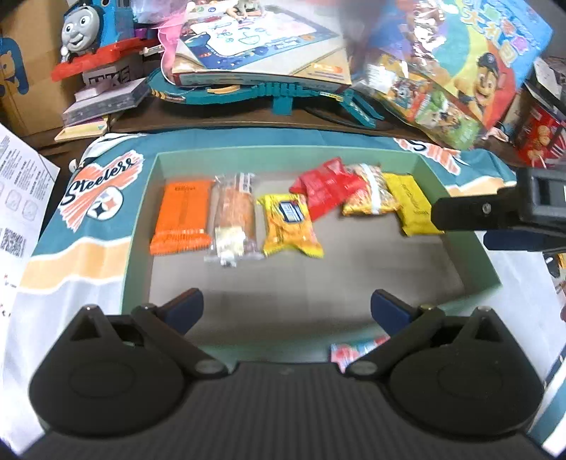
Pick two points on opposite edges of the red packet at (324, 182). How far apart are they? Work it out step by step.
Real size ≈ 5.4 cm
Endpoints: (315, 169), (339, 204)
Size in the image = √((339 - 315)² + (204 - 169)²) = 42 px
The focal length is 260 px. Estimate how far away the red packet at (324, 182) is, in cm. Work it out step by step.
Distance from the camera = focal length · real size / size in the image = 260 · 5.4 / 42 = 33.4 cm
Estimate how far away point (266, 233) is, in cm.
30.5
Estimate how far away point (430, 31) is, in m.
0.364
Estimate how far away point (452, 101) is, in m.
0.415
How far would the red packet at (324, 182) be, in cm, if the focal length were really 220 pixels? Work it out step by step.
Distance from the camera = focal length · real size / size in the image = 220 · 5.4 / 42 = 28.3 cm
